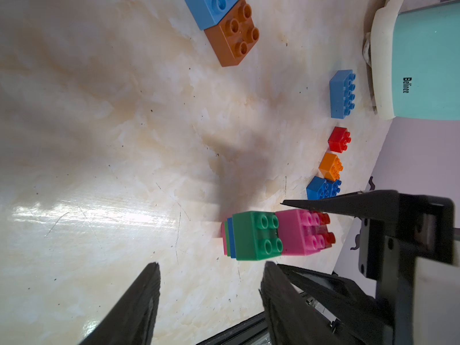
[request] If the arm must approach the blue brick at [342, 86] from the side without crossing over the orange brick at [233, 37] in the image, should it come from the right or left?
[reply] Right.
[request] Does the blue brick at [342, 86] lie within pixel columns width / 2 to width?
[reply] Yes.
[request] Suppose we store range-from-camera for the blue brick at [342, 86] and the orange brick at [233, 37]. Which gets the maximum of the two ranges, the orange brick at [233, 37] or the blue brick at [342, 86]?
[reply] The blue brick.
